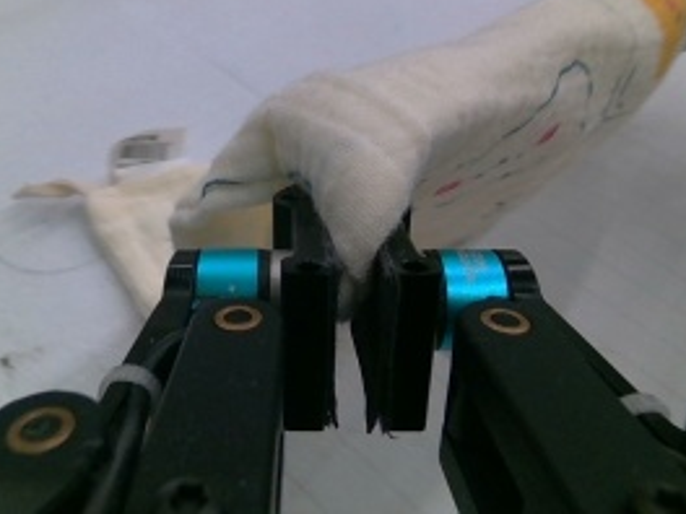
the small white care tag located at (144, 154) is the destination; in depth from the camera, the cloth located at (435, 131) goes farther
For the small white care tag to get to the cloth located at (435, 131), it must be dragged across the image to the right.
